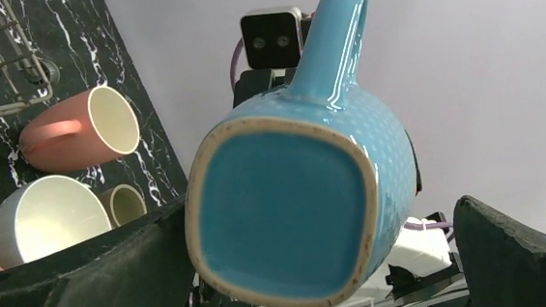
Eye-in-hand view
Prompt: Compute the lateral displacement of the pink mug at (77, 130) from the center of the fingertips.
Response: 0.264 m to the left.

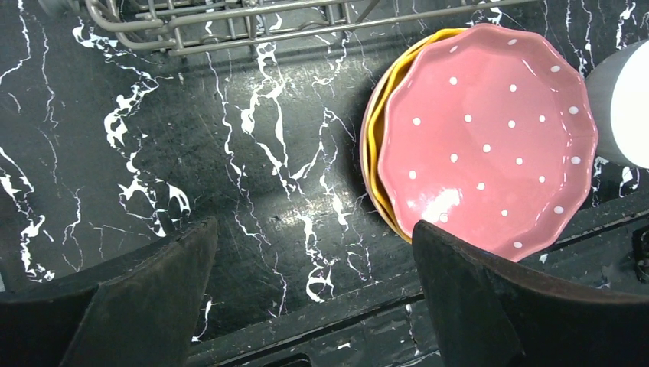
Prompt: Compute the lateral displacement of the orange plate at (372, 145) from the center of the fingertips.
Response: 0.044 m to the right.

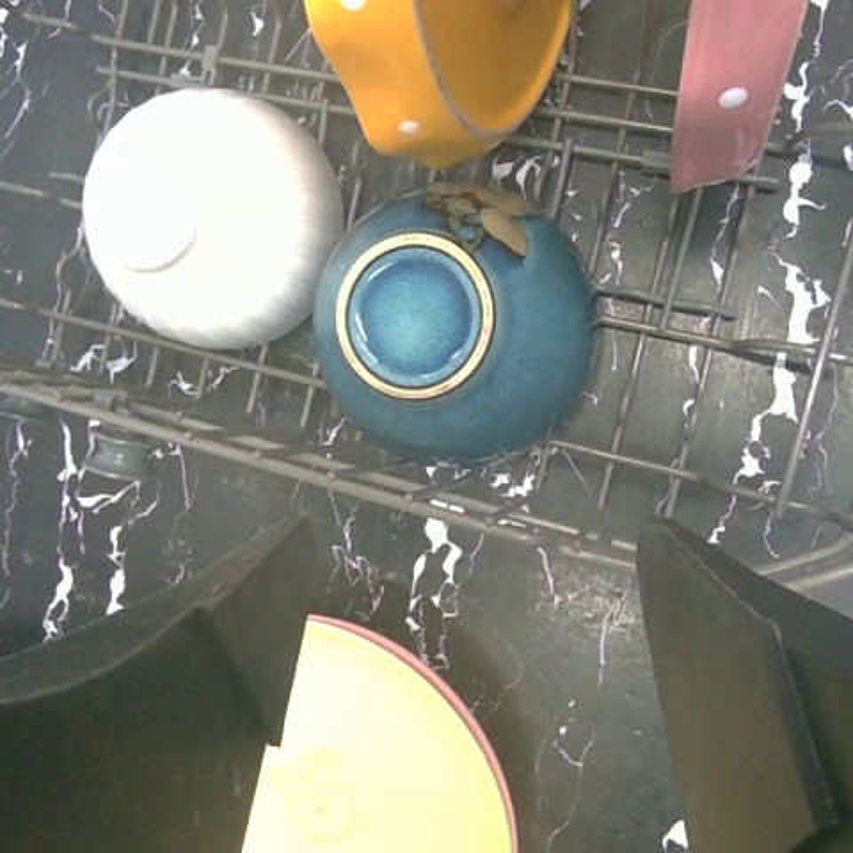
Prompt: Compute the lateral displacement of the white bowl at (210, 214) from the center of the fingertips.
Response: 0.104 m to the left.

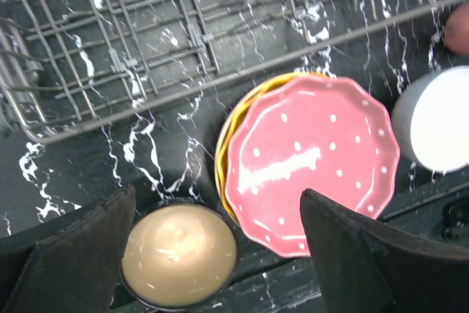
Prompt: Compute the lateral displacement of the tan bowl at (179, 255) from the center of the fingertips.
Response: 0.048 m to the left.

